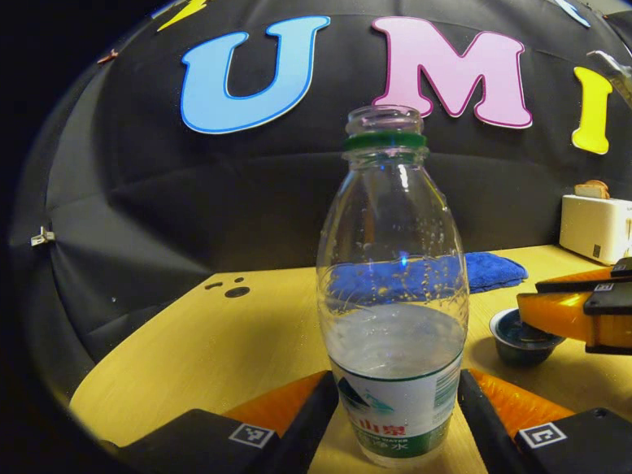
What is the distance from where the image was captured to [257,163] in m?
0.475

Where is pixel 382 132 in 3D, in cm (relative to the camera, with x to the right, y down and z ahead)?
(1.9, -3.8, 7.7)

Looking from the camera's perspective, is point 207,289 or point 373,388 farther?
point 207,289

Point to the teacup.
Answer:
(521, 340)

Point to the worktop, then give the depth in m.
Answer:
(195, 348), 0.299 m

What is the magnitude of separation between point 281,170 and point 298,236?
151 mm

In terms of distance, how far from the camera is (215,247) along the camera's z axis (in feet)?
1.849

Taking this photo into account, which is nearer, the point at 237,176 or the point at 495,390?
the point at 495,390

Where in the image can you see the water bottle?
[391, 299]

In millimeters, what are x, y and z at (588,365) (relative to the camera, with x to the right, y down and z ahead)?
(242, 139, 113)

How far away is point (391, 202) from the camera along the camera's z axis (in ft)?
0.262

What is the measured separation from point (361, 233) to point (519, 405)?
0.357 feet

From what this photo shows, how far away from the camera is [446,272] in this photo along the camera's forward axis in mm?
79

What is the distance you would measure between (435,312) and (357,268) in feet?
0.103

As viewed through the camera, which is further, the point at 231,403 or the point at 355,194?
the point at 231,403

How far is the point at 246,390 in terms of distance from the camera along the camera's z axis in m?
0.215

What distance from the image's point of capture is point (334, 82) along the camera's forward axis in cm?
39.9

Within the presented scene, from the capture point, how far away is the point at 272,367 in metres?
0.248

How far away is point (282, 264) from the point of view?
22.11 inches

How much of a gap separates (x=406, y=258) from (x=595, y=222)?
59.8 centimetres
